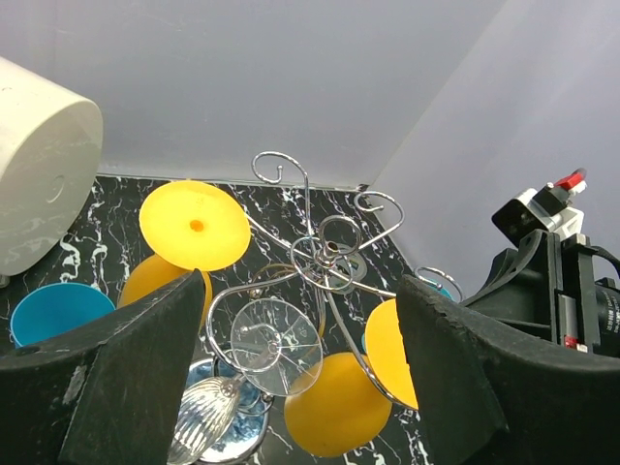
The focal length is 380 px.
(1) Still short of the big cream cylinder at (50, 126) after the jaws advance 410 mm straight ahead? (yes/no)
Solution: No
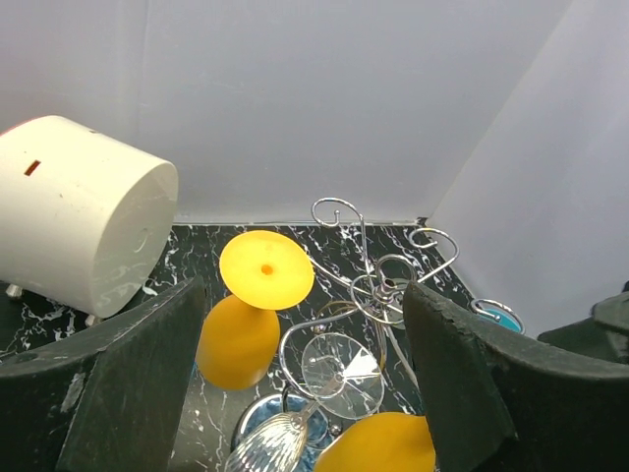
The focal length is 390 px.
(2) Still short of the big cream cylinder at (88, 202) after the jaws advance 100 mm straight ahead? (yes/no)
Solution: Yes
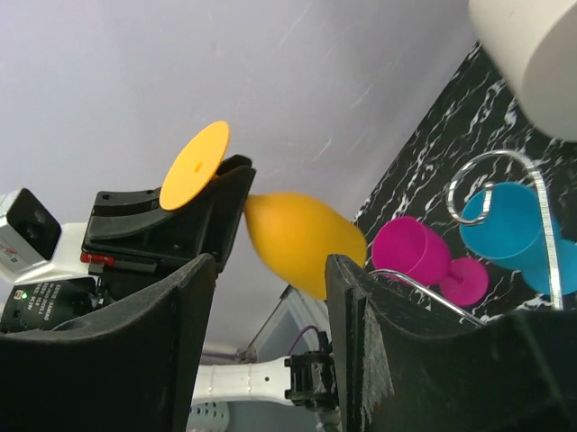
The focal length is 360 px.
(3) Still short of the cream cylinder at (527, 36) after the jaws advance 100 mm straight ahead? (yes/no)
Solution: Yes
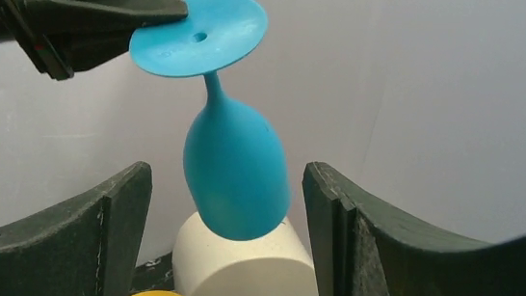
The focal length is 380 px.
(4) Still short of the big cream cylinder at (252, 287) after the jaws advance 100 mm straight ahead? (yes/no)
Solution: No
